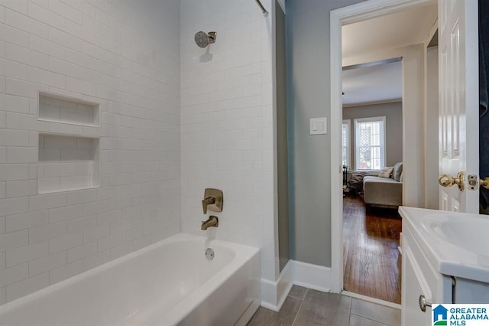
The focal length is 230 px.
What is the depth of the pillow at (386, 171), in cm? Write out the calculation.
Edges: (378, 173), (392, 173)
Actual span: about 28.7 cm
Span in pixels = 392 - 378 = 14 px
Distance from the camera = focal length * actual span / span in pixels = 230 * 28.7 / 14 = 471.5 cm
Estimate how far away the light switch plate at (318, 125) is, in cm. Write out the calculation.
Edges: (318, 117), (318, 134)
Actual span: about 13.3 cm
Span in pixels = 134 - 117 = 17 px
Distance from the camera = focal length * actual span / span in pixels = 230 * 13.3 / 17 = 179.9 cm
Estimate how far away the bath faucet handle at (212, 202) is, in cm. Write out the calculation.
Edges: (206, 188), (206, 214)
Actual span: about 20.3 cm
Span in pixels = 214 - 188 = 26 px
Distance from the camera = focal length * actual span / span in pixels = 230 * 20.3 / 26 = 179.6 cm
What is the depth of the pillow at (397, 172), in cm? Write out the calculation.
Edges: (400, 162), (396, 180)
Actual span: about 37.3 cm
Span in pixels = sqrt((400 - 396)^2 + (180 - 162)^2) = 18 px
Distance from the camera = focal length * actual span / span in pixels = 230 * 37.3 / 18 = 476.6 cm
